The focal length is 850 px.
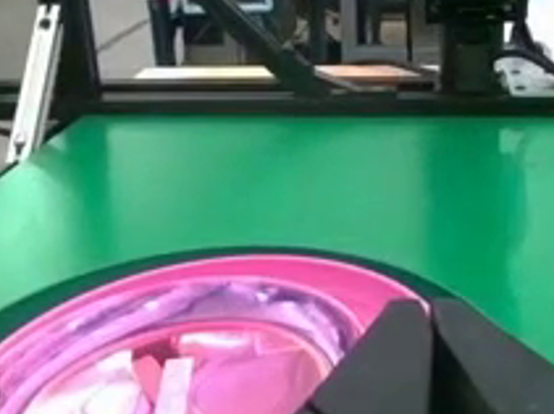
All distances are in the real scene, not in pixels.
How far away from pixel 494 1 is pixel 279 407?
1.609ft

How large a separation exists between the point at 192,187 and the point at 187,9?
9.457 ft

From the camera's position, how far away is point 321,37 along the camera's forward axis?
10.887 ft

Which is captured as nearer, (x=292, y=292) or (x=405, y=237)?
(x=292, y=292)

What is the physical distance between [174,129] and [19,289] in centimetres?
27.8

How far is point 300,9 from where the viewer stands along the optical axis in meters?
3.351

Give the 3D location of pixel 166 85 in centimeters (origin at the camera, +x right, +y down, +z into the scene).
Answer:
(-10.2, -11.6, 82.3)

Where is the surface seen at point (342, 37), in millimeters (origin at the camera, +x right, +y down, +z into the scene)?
(264, -662, 3339)

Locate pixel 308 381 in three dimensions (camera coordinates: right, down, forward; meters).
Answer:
(0.013, 0.067, 0.331)

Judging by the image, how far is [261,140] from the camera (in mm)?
704

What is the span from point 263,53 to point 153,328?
1.388 feet

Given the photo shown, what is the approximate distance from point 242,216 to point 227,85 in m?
0.274

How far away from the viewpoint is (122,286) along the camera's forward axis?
0.397 meters

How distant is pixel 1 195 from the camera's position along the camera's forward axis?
625 mm

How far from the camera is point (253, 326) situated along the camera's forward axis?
36.7 centimetres

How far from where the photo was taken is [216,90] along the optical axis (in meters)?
0.812

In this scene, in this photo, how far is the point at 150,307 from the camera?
15.11 inches

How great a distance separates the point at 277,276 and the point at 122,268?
0.077m

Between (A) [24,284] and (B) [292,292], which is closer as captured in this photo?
(B) [292,292]

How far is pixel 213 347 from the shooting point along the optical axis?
1.182 feet
